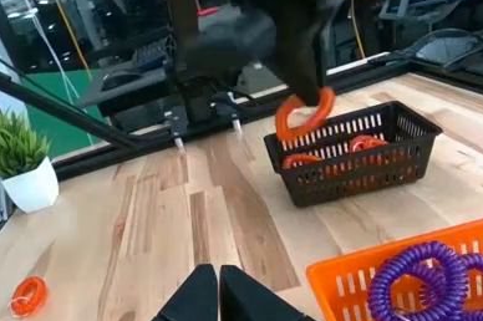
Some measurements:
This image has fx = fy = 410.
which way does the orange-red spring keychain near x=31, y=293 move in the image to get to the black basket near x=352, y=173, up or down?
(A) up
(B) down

(A)

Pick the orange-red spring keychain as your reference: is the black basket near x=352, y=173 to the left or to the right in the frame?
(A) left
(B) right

(B)

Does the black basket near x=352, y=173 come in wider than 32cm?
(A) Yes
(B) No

(B)

